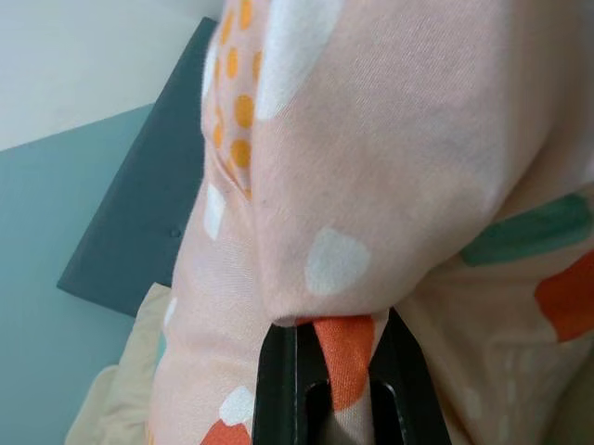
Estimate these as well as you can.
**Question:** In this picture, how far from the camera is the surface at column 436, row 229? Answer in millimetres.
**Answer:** approx. 65mm

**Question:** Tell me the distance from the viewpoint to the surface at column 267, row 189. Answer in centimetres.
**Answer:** approx. 6.9cm

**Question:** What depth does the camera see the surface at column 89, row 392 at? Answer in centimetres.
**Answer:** approx. 85.1cm

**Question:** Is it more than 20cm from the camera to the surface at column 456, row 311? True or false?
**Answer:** false

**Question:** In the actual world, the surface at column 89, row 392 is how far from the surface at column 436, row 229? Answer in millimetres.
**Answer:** approx. 1007mm

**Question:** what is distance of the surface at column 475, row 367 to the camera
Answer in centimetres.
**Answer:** approx. 11.2cm

